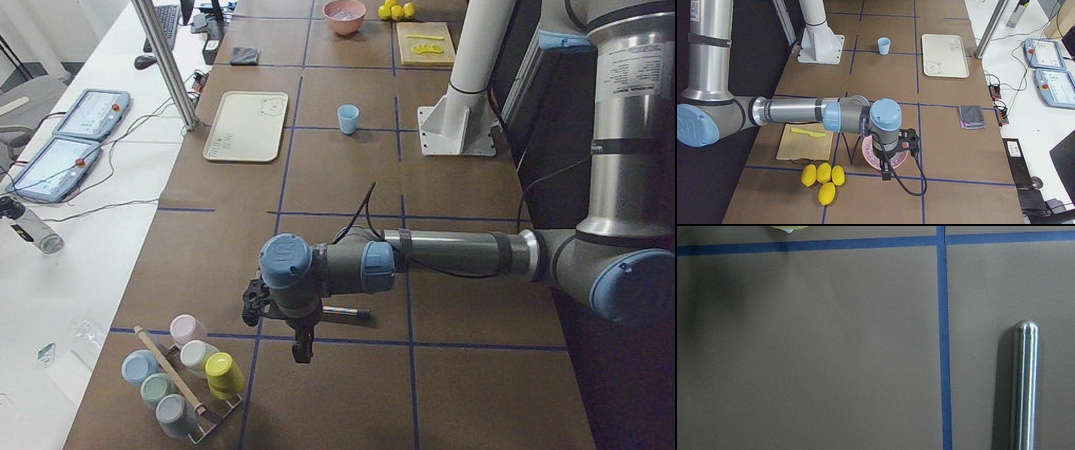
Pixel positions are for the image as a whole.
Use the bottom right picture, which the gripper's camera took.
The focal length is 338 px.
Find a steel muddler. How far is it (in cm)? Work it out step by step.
Location: (1024, 408)
Opposite edges: (1011, 411), (1035, 412)
Size in the image = sqrt((1035 - 1011)**2 + (412 - 411)**2) = 24 px
Physical size ~ 2.3 cm
Distance = focal length * physical size / size in the image = 338 * 2.3 / 24 = 32.4 cm
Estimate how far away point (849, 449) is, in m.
0.35
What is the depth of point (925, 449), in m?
0.35
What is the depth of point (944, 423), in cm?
35.1
